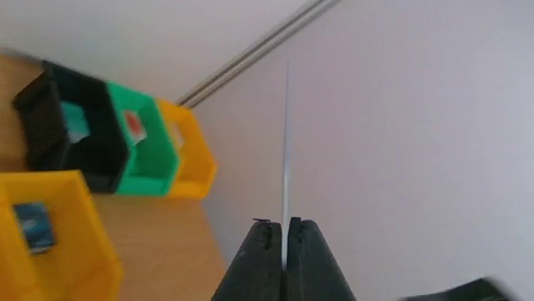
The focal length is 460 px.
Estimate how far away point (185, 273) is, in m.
0.74
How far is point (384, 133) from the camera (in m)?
0.84
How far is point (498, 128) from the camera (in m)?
0.77
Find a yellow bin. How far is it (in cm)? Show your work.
Pixel: (195, 177)
Endpoints: (183, 107), (194, 198)
Size in the image = sqrt((194 - 183)^2 + (198 - 107)^2) = 92 px
True size ≈ 18.9 cm
Distance from the camera = focal length * true size / size in the image = 460 * 18.9 / 92 = 94.5 cm
